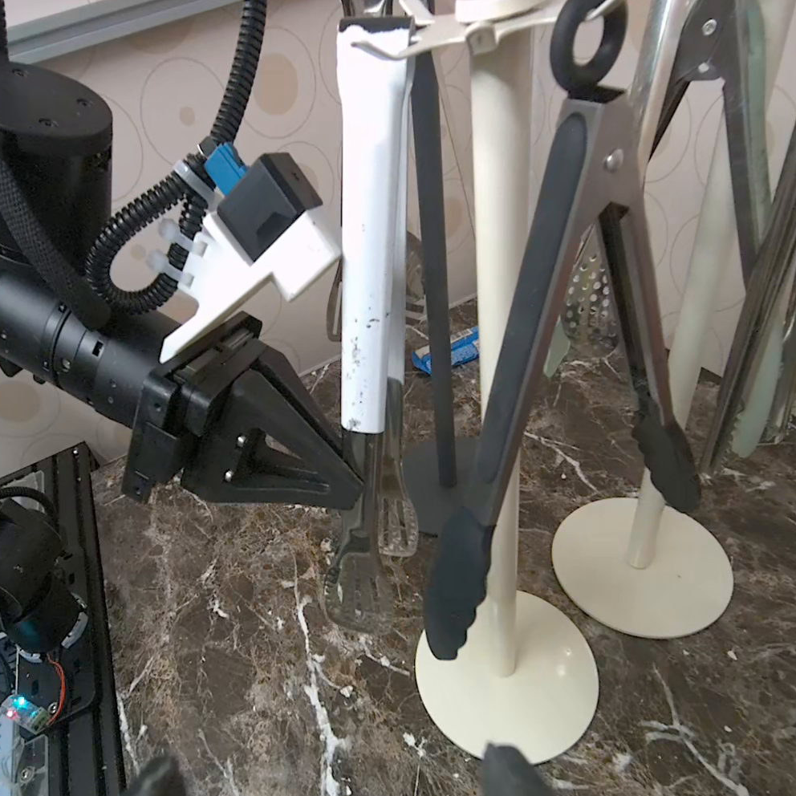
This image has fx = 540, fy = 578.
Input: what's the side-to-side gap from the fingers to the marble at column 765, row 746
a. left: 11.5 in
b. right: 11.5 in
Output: b
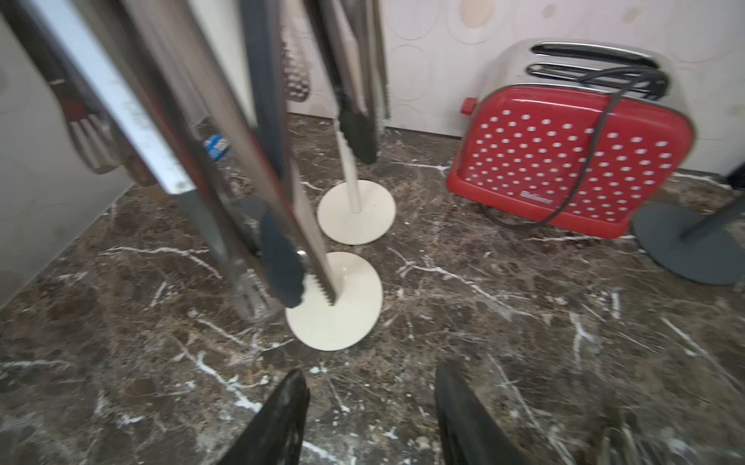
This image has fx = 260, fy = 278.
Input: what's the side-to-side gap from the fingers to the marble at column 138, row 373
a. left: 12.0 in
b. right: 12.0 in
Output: a
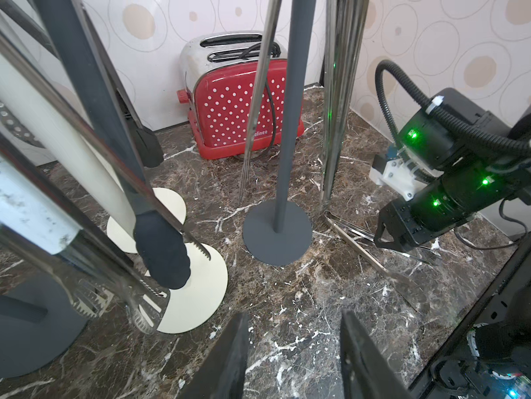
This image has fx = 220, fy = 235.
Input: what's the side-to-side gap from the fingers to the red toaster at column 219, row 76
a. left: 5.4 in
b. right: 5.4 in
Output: a
